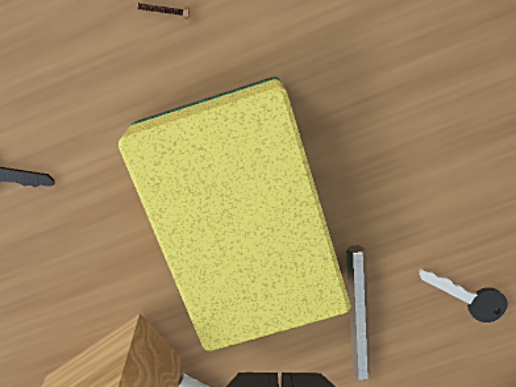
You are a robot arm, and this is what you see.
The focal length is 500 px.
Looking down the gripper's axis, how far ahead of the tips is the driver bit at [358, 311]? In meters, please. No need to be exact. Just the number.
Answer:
0.12
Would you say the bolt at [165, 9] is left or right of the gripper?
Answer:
left
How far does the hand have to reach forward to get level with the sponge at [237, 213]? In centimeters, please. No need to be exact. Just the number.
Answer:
10
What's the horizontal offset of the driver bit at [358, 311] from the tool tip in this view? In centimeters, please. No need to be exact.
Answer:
5 to the right
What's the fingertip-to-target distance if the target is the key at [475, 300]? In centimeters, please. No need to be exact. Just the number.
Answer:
18
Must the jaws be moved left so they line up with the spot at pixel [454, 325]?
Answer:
nope
